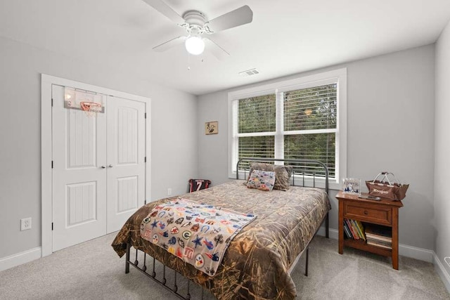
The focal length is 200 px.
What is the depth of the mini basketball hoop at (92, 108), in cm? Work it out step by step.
Edge pixels: (80, 105), (102, 107)
True span ≈ 33.1 cm
Span in the image = √((102 - 80)² + (107 - 105)²) = 22 px
Depth = focal length × true span / span in the image = 200 × 33.1 / 22 = 300.9 cm
